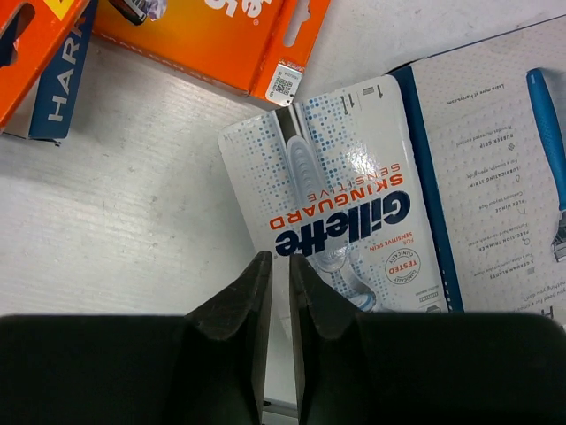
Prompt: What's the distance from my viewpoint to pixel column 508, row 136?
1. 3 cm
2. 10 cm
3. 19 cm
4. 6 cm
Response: 3

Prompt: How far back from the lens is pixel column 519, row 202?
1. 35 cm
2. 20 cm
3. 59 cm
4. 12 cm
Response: 2

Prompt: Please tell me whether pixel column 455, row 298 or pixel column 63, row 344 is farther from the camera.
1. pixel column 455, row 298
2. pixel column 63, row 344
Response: 1

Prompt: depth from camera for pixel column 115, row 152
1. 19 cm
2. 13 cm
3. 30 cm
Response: 1

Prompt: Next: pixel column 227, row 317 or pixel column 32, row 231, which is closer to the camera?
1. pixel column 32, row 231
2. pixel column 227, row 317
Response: 2

